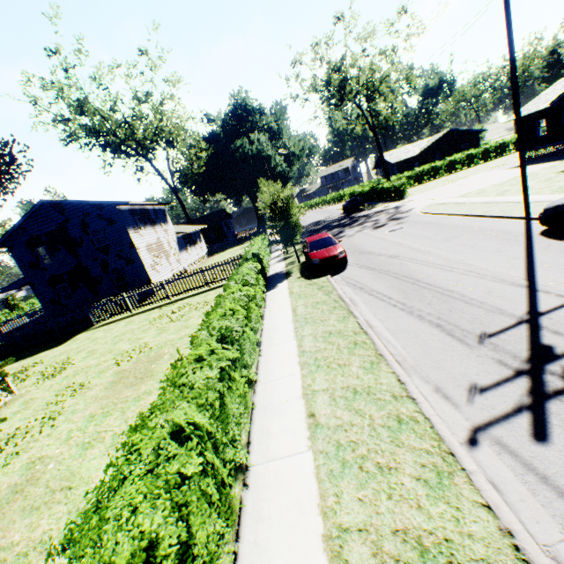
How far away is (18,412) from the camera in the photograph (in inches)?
409

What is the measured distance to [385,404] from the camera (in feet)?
16.5

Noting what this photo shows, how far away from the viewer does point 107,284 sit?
81.2 ft

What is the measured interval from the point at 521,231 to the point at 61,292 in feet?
106

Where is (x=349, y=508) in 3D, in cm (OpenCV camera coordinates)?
(87, 292, 363)

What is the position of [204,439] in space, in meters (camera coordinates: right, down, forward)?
(-1.09, 2.22, 3.98)

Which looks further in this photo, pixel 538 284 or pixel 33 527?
pixel 538 284

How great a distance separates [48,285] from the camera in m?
24.7

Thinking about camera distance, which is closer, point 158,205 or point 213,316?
point 213,316

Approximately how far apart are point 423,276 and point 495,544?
8309mm

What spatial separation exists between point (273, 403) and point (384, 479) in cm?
275

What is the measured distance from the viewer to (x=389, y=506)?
3.51 metres

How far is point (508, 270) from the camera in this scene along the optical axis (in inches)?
332

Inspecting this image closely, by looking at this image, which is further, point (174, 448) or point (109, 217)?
point (109, 217)

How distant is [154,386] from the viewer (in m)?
8.85

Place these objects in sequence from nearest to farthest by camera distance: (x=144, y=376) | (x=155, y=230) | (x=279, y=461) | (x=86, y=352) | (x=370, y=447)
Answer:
(x=370, y=447), (x=279, y=461), (x=144, y=376), (x=86, y=352), (x=155, y=230)

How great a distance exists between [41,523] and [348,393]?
20.2 ft

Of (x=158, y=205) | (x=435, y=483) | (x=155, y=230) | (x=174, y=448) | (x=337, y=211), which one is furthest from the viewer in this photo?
(x=337, y=211)

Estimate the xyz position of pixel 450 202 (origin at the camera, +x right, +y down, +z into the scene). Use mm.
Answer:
(12689, -5997, 21203)

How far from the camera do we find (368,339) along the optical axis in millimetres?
7207

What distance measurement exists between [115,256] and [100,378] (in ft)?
53.0

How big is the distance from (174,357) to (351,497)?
8.37m

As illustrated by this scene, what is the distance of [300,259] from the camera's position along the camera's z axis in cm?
1927
